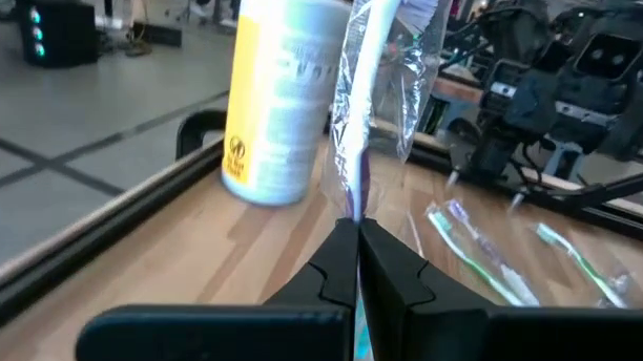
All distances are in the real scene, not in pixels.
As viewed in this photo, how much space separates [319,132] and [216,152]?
146 millimetres

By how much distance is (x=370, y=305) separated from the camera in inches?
3.36

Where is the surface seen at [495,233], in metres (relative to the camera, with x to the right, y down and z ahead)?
(0.236, 0.072, 0.460)

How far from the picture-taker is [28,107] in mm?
2097

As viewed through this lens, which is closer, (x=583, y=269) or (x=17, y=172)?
(x=583, y=269)

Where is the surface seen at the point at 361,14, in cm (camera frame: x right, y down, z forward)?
(1.1, -4.5, 9.2)

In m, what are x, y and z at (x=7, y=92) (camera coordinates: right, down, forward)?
(-2.044, -0.572, 2.205)

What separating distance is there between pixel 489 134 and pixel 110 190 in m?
1.626

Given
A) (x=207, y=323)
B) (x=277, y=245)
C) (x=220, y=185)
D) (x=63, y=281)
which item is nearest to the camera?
(x=207, y=323)

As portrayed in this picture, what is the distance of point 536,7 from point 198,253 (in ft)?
1.379

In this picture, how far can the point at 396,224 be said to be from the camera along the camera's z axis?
1.380ft

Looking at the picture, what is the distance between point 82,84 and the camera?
8.514ft

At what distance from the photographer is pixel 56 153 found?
68.18 inches

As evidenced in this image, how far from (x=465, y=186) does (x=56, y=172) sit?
181.2cm

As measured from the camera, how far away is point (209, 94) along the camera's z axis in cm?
297.3

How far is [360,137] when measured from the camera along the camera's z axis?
99 millimetres

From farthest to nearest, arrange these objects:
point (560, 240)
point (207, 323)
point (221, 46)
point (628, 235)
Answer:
point (221, 46) > point (628, 235) > point (560, 240) > point (207, 323)

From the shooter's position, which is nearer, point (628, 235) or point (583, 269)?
point (583, 269)

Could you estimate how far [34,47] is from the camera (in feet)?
8.799

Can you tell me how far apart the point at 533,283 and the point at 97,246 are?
43.7 cm

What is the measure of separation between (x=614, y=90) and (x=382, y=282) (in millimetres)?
398

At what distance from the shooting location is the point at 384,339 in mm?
74

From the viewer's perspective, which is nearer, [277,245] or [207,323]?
[207,323]
